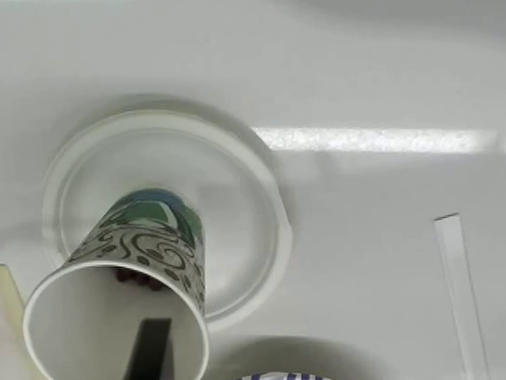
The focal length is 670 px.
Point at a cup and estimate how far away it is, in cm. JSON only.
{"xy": [104, 285], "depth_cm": 39.6}
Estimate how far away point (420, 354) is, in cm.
45.0
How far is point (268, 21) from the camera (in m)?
0.347
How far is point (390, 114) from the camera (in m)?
0.367
